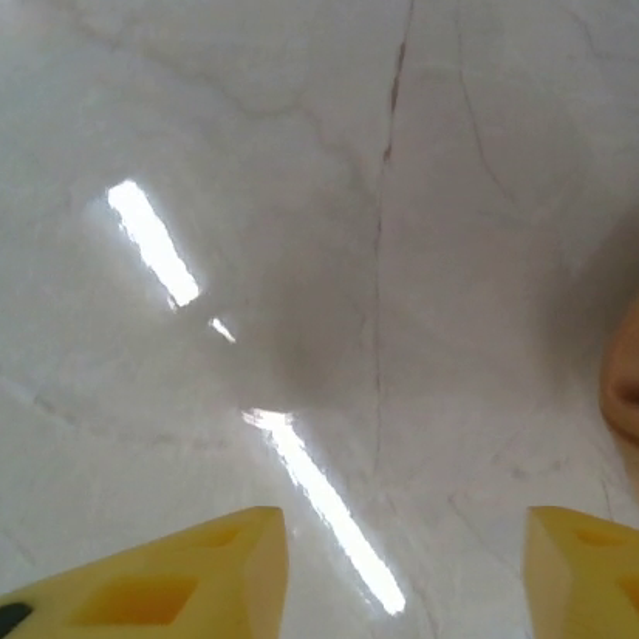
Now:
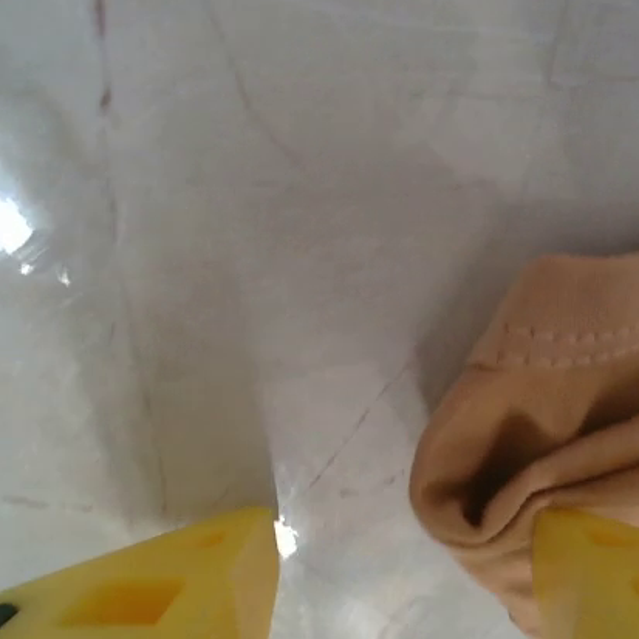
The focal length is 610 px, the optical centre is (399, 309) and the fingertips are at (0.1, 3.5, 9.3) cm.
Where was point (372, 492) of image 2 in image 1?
[540, 475]
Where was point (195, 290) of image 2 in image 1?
[427, 291]
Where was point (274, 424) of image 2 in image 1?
[469, 407]
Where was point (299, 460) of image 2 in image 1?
[484, 440]
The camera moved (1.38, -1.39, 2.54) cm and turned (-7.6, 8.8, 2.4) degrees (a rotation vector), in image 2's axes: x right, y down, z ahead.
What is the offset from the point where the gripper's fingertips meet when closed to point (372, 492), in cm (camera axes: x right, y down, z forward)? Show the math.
Same point in image 1: (540, 475)
Lens distortion: small
Without the rotation = (540, 475) rotated by (7.6, -8.8, -2.4) degrees = (446, 384)
Parallax in y = 384 - 492 = -108 px
Pixels from centre = 384 - 309 = 75 px
Depth = (focal length * move down - pixels from centre * move ahead) / parallax = (610 * (-1.39) - 75 * 2.54) / (-108) = (-847.9 - 190.5) / (-108) = -1038.4 / (-108) = 9.6 cm
Right of the camera = (x - centre x) * depth / focal length = (372 - 399) * 9.6 / 610 = -0.4 cm
Down from the camera = (y - centre y) * depth / focal length = (492 - 309) * 9.6 / 610 = 2.9 cm
From the fingertips = (right, down, depth) - fingertips = (-0.4, 2.9, 9.6) - (0.1, 3.5, 9.3) = (-0.5, -0.6, 0.3) cm
Between the fingers? maybe
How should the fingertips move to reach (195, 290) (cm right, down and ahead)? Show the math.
Same point in image 1: (427, 291)
Lens distortion: small
Without the rotation = (427, 291) rotated by (7.6, -8.8, -2.4) degrees = (330, 210)
Parallax in x = 330 - 195 = 135 px
Pixels from centre = 330 - 399 = -69 px
Depth = (focal length * move right - pixels from centre * move ahead) / parallax = (610 * 1.38 - (-69) * 2.54) / 135 = (841.8 - (-175.26)) / 135 = 1017.06 / 135 = 7.5 cm
Right of the camera = (x - centre x) * depth / focal length = (195 - 399) * 7.5 / 610 = -2.5 cm
Down from the camera = (y - centre y) * depth / focal length = (290 - 309) * 7.5 / 610 = -0.2 cm
From the fingertips = (right, down, depth) - fingertips = (-2.5, -0.2, 7.5) - (0.1, 3.5, 9.3) = (-2.6, -3.7, -1.8) cm
Between the fingers? no
